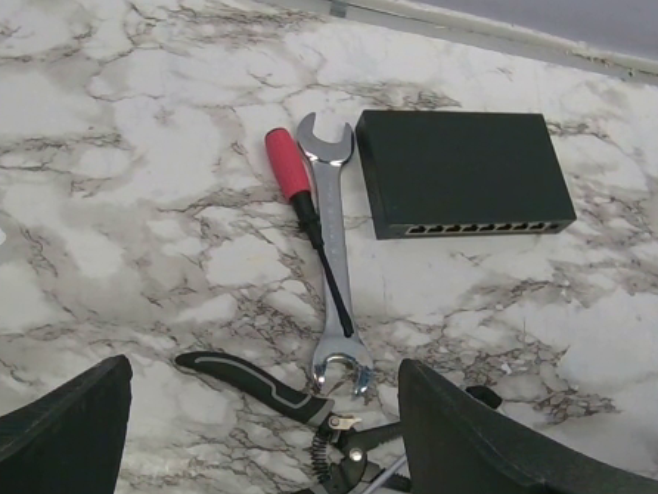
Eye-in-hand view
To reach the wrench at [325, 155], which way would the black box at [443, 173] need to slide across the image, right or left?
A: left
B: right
A
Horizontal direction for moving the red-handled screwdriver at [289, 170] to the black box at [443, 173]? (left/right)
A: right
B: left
A
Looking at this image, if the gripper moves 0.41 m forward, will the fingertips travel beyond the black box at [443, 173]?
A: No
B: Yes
B
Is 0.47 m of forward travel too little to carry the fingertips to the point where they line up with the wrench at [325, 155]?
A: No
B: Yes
A
